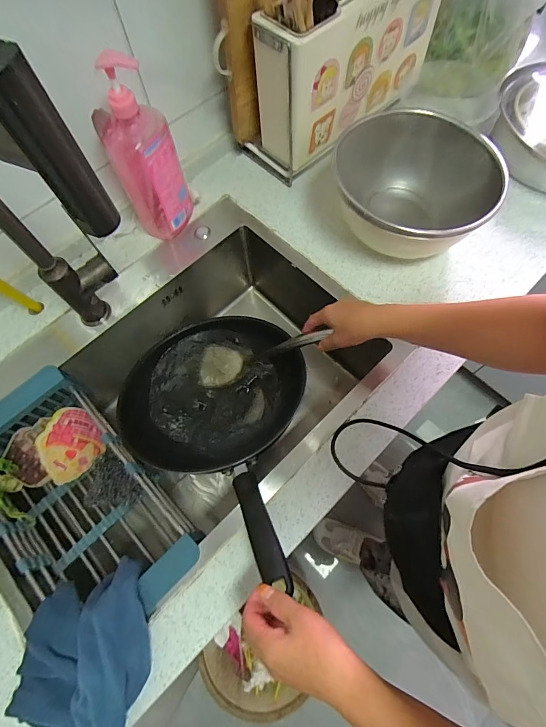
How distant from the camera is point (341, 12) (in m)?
0.502

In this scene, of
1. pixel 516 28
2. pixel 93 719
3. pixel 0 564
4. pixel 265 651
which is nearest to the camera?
pixel 265 651

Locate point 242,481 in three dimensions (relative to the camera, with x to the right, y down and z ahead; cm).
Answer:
(-4.1, 16.0, 50.5)

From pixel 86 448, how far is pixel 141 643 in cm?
28.4

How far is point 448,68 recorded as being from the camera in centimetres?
71.6

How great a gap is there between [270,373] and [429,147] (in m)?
0.468

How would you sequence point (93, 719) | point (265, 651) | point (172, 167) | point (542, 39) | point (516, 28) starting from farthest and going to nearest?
point (542, 39), point (516, 28), point (172, 167), point (93, 719), point (265, 651)

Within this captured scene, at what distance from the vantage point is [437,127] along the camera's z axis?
597 mm

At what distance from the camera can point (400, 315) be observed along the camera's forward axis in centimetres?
45.8

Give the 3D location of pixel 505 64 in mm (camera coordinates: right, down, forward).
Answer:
(464, -596, 741)

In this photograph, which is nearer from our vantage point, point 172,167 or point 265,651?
point 265,651

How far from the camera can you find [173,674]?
432 millimetres

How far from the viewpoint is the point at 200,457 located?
2.115 ft

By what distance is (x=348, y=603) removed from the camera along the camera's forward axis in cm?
111.6

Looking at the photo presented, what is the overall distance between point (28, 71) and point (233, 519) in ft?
1.566

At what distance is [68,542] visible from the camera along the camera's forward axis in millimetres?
573

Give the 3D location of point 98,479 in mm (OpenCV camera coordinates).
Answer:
(-264, 176, 563)

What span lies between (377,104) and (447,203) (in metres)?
0.248

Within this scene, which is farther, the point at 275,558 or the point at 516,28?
the point at 516,28

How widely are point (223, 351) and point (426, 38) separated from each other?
2.220 ft

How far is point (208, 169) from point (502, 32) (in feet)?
1.941

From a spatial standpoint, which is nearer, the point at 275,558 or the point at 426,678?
the point at 275,558

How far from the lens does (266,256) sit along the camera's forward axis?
69.8 centimetres
